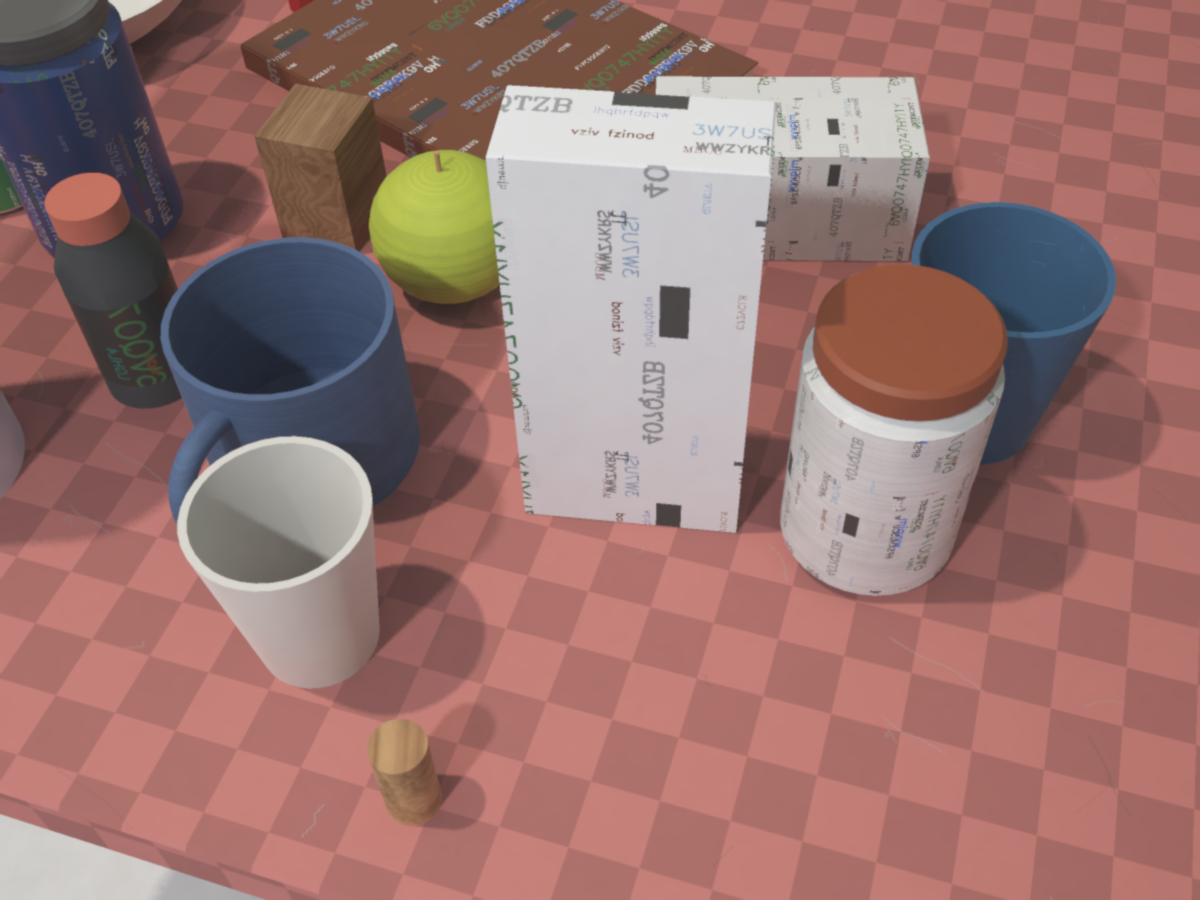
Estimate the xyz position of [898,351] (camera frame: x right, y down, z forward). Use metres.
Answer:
(0.101, -0.033, 0.439)

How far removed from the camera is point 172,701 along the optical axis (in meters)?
0.50

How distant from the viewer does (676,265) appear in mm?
431

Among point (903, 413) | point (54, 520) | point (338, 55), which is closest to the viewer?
point (903, 413)

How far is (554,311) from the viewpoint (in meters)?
0.46

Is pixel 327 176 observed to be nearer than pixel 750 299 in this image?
No

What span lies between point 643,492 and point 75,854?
2.709ft

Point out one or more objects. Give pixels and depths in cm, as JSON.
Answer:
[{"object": "block", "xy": [322, 164], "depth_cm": 61.4}, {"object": "cylinder", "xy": [404, 771], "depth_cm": 43.2}]

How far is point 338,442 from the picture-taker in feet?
1.69

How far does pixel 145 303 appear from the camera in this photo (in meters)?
0.55

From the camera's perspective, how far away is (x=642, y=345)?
46.2cm

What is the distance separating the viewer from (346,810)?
18.39 inches

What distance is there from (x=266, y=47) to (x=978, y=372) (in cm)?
49.1

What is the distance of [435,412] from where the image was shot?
0.59m

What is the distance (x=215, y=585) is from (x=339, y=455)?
0.208 ft

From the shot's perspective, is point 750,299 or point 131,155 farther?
point 131,155

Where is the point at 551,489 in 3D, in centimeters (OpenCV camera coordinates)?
(-2.0, 1.6, 53.4)

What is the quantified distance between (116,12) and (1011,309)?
0.42m
